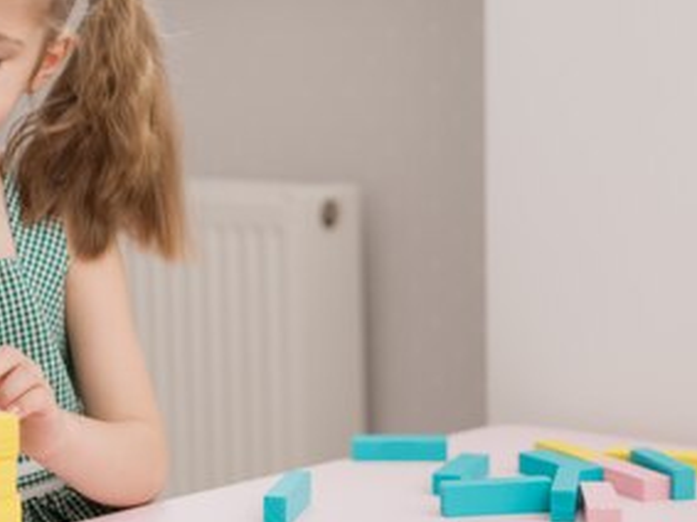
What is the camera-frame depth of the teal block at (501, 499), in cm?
102.0
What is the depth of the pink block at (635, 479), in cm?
106.6
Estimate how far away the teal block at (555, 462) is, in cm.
110.7
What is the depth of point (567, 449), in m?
1.168
